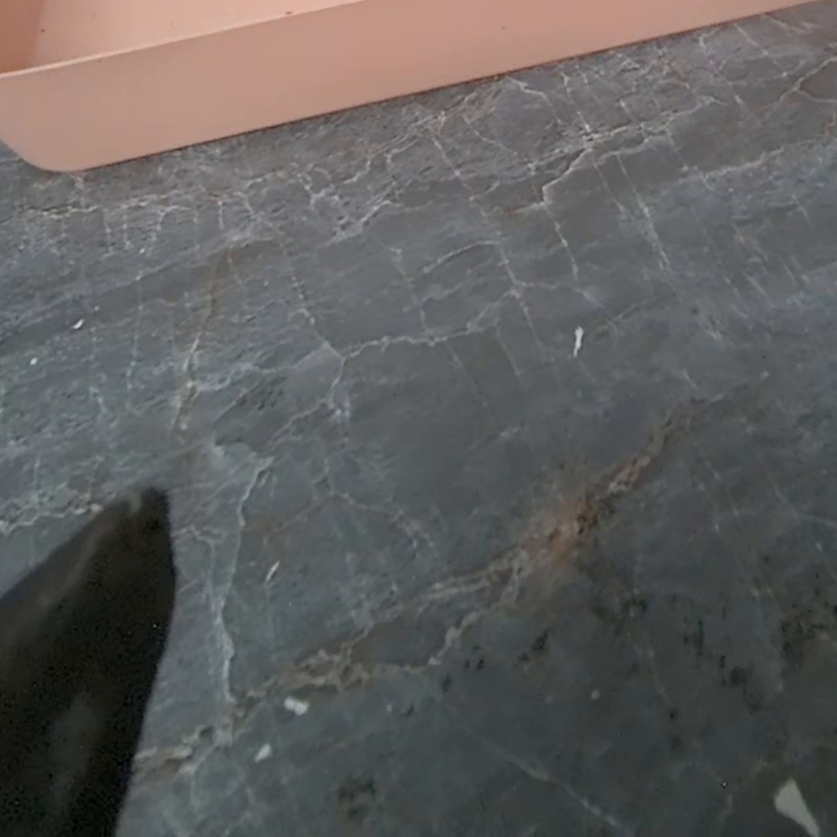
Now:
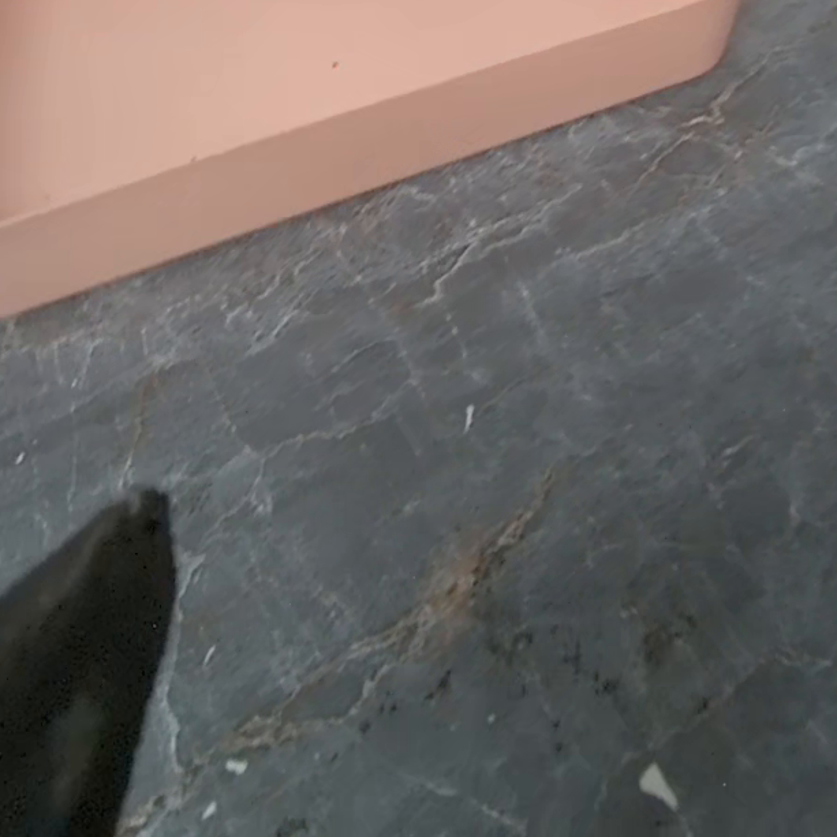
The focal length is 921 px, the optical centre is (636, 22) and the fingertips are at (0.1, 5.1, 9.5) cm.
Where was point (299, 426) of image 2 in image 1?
[385, 327]
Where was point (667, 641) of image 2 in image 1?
[808, 632]
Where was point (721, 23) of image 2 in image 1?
out of view
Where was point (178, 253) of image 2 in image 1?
[262, 123]
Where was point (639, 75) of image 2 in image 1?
out of view
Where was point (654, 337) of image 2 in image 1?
[796, 277]
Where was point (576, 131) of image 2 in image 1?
[708, 39]
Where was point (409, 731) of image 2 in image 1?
[497, 695]
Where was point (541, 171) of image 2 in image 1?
[666, 78]
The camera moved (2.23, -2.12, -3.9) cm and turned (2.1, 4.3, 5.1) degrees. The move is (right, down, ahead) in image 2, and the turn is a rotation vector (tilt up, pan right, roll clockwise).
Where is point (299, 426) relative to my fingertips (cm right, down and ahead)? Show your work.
Match in image 1: (385, 327)
Lens distortion: small
Without the rotation = (385, 327) rotated by (-2.1, -4.3, -5.1) degrees = (336, 398)
Disparity in x = 336 - 299 = 37 px
Pixels from centre = 336 - 636 = -300 px
Depth = (focal length * move right - pixels from centre * move ahead) / disparity = (921 * 2.23 - (-300) * (-3.9)) / 37 = (2053.83 - 1170) / 37 = 883.83 / 37 = 23.9 cm
Right of the camera ~ -8.7 cm
Down from the camera ~ 9.7 cm
From the fingertips = (right, down, depth) - fingertips = (-8.7, 9.7, 23.9) - (0.1, 5.1, 9.5) = (-8.8, 4.6, 14.4) cm
Between the fingers? no
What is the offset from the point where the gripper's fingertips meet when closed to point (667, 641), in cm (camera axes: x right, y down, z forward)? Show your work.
Match in image 1: (808, 632)
Lens distortion: small
Without the rotation = (808, 632) rotated by (-2.1, -4.3, -5.1) degrees = (796, 658)
Disparity in x = 796 - 667 = 129 px
Pixels from centre = 796 - 636 = 160 px
Depth = (focal length * move right - pixels from centre * move ahead) / disparity = (921 * 2.23 - 160 * (-3.9)) / 129 = (2053.83 - (-624)) / 129 = 2677.83 / 129 = 20.8 cm
Right of the camera ~ 0.7 cm
Down from the camera ~ 13.1 cm
From the fingertips = (right, down, depth) - fingertips = (0.7, 13.1, 20.8) - (0.1, 5.1, 9.5) = (0.6, 8.0, 11.3) cm
Between the fingers? no
